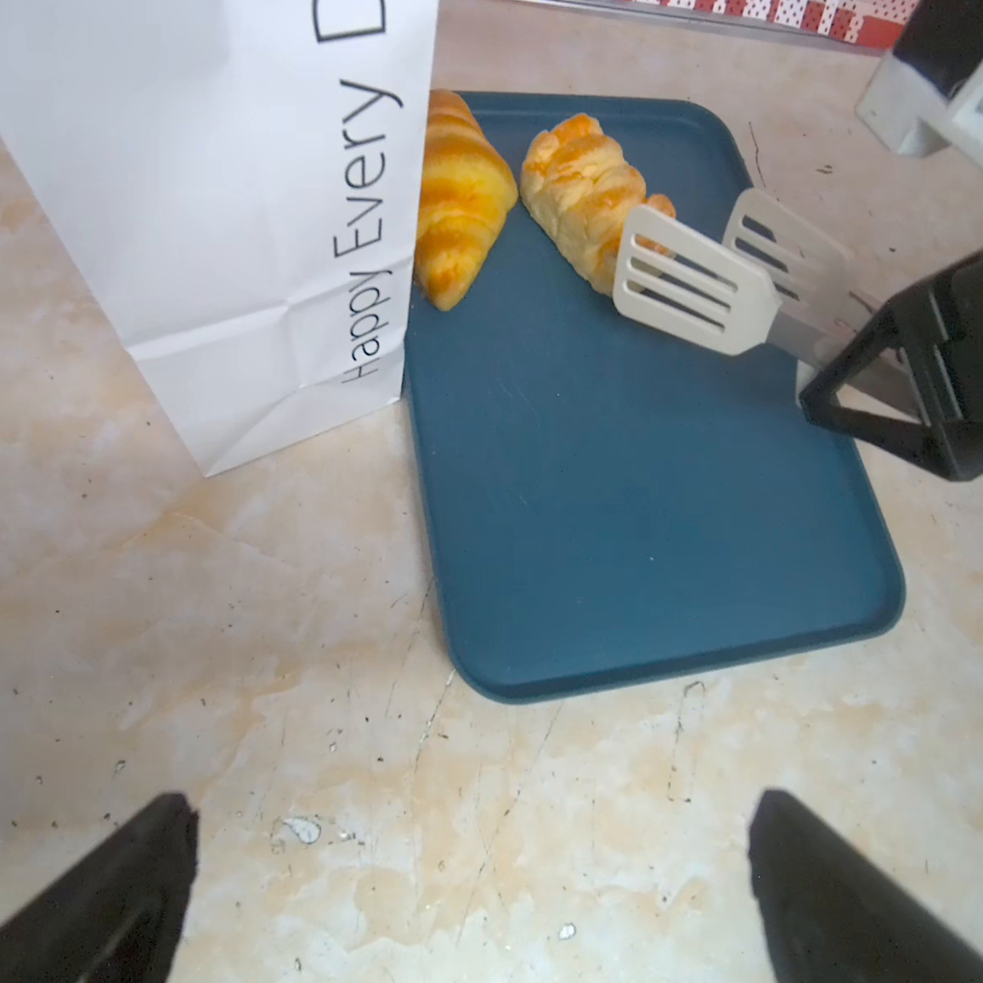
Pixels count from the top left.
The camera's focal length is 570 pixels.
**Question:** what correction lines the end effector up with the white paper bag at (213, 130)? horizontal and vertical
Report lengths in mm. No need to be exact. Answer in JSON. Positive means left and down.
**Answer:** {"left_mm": 65, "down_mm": -101}

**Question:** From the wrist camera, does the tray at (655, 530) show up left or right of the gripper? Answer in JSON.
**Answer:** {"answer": "right"}

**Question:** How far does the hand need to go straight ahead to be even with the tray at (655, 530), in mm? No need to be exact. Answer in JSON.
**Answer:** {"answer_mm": 219}

